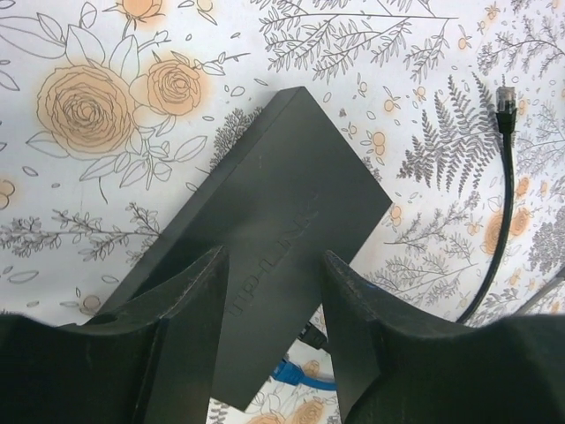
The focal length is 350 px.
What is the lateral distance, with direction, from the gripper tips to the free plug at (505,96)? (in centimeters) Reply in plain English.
I'd say 19.3 cm to the right.
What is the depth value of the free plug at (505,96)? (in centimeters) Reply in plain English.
Estimated at 28.7 cm.
